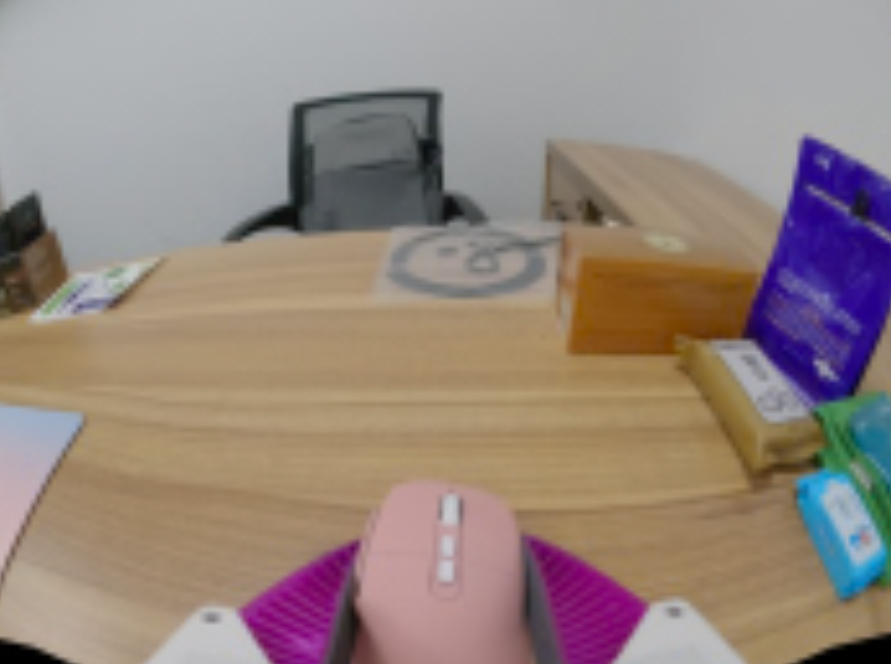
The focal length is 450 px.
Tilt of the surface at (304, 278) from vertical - 90 deg
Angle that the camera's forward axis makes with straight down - 57 deg
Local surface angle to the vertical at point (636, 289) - 2 deg
